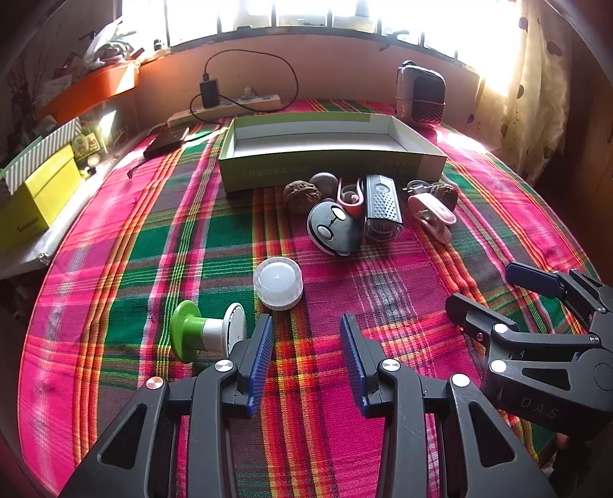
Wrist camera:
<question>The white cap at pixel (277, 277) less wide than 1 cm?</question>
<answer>No</answer>
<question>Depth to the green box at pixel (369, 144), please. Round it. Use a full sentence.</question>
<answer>The green box at pixel (369, 144) has a depth from the camera of 29 cm.</answer>
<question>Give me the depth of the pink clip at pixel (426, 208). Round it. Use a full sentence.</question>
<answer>Seen from the camera, the pink clip at pixel (426, 208) lies at a depth of 17 cm.</answer>
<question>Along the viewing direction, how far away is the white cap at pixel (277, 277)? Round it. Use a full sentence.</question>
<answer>The distance between the lens and the white cap at pixel (277, 277) is 13 cm.</answer>
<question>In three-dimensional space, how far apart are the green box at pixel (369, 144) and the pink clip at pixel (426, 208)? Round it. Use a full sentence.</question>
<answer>Taking depth into account, the green box at pixel (369, 144) and the pink clip at pixel (426, 208) are 17 cm apart.</answer>
